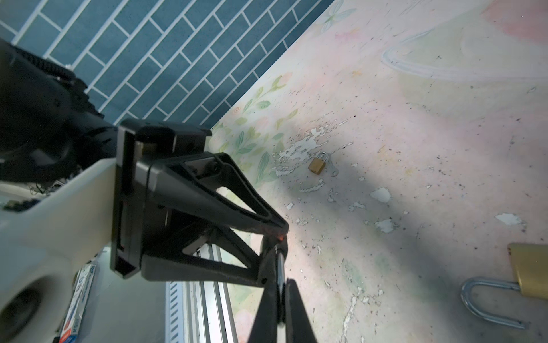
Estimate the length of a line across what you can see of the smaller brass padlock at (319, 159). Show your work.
Actual size ≈ 3.9 cm
Endpoints: (312, 172), (325, 152)
Apparent size = √((325 - 312)² + (172 - 152)²) = 24 px
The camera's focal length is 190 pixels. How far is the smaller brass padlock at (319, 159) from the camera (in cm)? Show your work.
Distance from the camera = focal length × actual size / apparent size = 190 × 3.9 / 24 = 30.9 cm
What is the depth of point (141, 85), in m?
0.52
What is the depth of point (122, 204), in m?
0.11
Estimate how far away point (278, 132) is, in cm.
39.9
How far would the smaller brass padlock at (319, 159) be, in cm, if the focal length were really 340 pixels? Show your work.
Distance from the camera = focal length × actual size / apparent size = 340 × 3.9 / 24 = 55.2 cm
